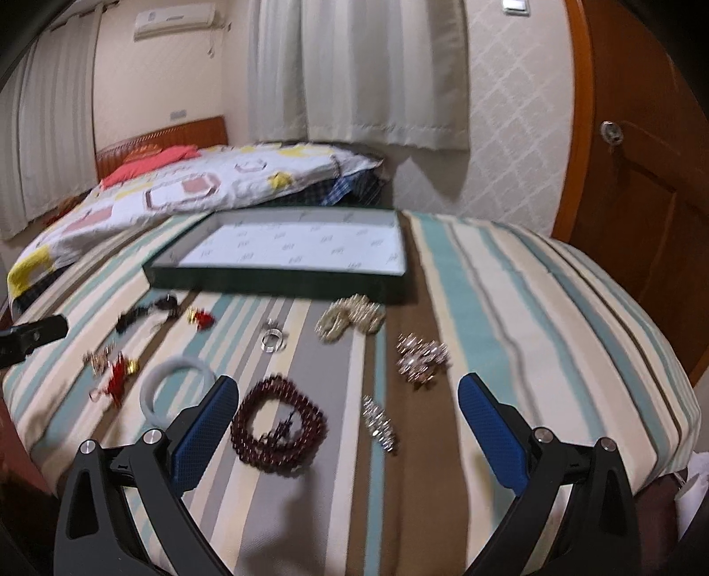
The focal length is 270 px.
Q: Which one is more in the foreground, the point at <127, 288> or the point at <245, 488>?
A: The point at <245, 488>.
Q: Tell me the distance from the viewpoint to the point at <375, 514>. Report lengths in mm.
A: 118 millimeters.
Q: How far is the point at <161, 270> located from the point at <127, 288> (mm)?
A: 103 millimeters.
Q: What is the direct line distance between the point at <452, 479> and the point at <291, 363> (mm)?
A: 148 millimeters.
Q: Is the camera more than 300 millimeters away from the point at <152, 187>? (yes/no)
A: Yes.
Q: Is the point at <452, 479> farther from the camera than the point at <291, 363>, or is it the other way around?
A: The point at <291, 363>.
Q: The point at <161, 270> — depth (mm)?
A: 278 millimeters.
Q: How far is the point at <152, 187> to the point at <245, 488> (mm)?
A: 1017 millimeters.
